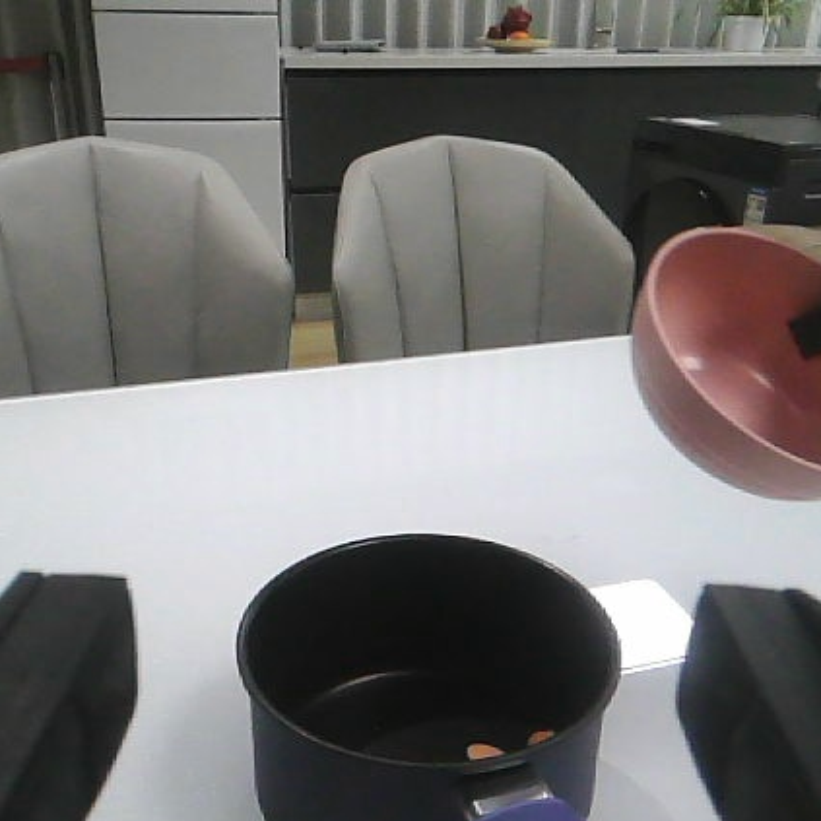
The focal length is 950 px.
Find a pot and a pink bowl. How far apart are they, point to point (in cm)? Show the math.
Pot: at (398, 655), depth ≈ 52.3 cm
Pink bowl: at (787, 426), depth ≈ 44.0 cm
Difference in the image plane ≈ 21.9 cm
Depth difference = 52.3 - 44.0 = 8.3 cm
Total distance = √(difference in the image plane² + depth difference²) = √(21.9² + 8.3²) = 23.4 cm
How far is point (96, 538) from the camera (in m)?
0.667
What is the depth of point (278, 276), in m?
1.315
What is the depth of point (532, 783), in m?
0.362
